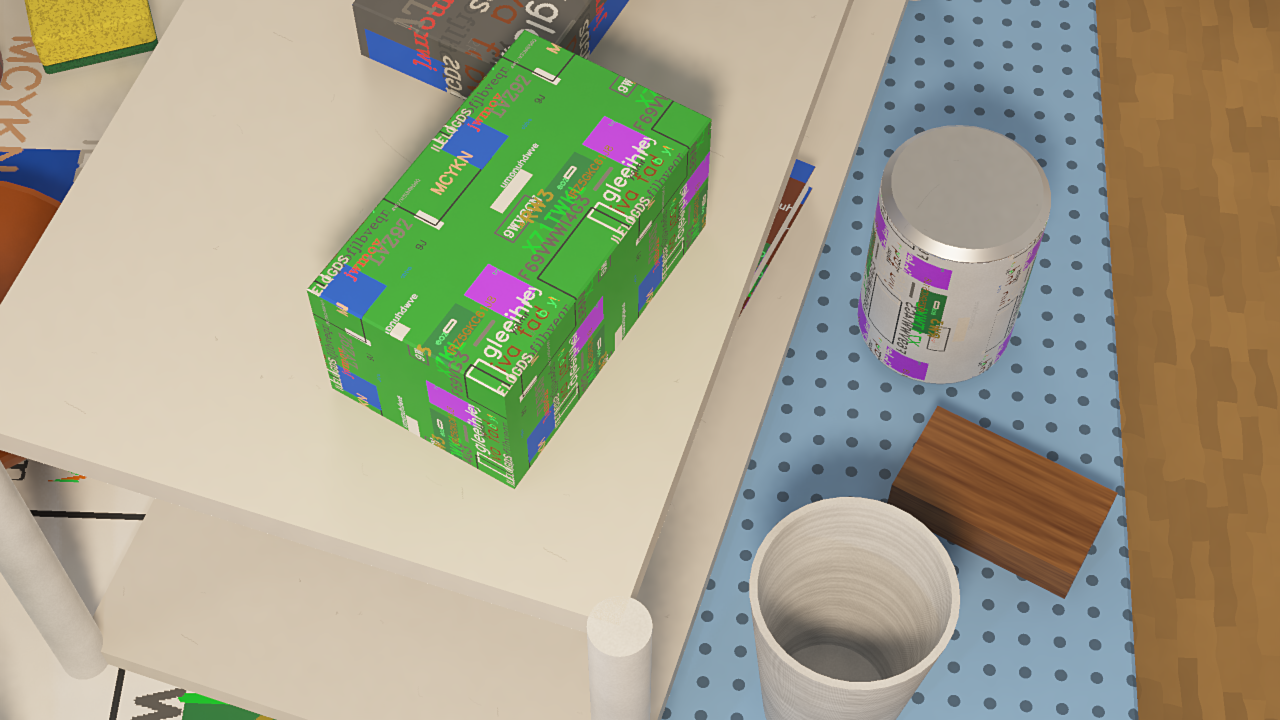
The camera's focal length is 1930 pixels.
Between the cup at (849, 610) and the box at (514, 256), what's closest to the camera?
the box
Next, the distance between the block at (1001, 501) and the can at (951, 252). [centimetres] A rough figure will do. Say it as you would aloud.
twelve centimetres
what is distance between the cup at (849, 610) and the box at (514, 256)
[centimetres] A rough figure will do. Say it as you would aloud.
twenty-eight centimetres
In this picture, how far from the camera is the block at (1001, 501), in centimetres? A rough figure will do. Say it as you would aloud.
eighty-five centimetres
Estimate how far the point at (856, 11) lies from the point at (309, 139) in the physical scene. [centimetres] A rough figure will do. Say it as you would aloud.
thirty-nine centimetres
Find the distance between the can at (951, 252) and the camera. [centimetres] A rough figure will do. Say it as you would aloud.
eighty-two centimetres
